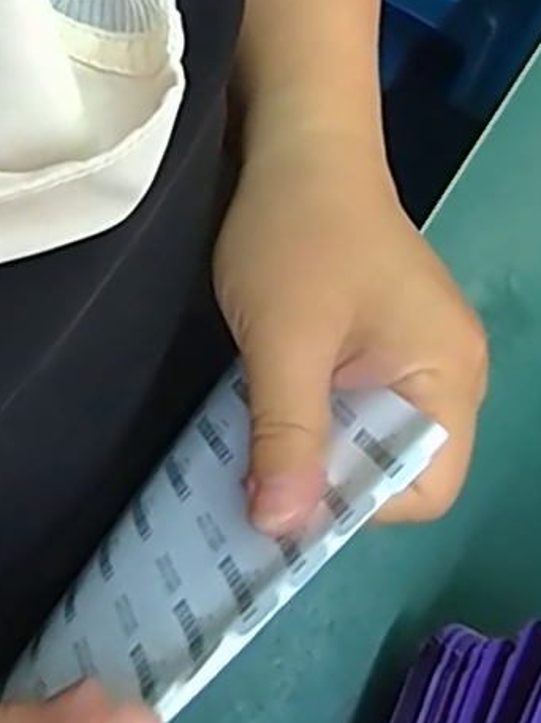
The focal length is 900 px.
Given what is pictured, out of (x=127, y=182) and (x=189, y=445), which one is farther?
(x=189, y=445)

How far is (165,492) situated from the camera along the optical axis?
269mm

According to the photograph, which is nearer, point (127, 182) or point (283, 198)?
point (127, 182)

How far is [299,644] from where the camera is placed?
322 millimetres

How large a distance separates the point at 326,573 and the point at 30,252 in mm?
198

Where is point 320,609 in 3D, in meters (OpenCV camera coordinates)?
(0.017, 0.086, 0.326)

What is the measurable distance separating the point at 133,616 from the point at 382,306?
10.5cm

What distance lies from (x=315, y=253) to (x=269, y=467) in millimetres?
56

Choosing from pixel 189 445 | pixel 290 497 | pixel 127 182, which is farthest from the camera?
pixel 189 445

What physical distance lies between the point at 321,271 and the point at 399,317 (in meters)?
0.023

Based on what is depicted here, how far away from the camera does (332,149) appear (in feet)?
0.828

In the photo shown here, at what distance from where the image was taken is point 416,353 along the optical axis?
23.0 centimetres

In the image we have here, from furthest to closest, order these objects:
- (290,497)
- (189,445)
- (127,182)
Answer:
(189,445)
(290,497)
(127,182)

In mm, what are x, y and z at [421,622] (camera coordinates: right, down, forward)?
(53, 91, 331)

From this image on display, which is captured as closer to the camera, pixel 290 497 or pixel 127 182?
pixel 127 182

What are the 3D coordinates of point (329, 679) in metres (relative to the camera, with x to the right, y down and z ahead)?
(0.020, 0.108, 0.322)

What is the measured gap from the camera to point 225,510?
248 millimetres

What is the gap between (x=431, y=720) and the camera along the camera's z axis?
26.6 centimetres

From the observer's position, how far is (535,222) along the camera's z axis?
367mm

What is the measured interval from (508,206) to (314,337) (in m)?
0.168

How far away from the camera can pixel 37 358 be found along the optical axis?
0.191 metres

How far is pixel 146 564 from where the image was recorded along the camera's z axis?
254 millimetres

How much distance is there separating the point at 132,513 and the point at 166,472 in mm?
16
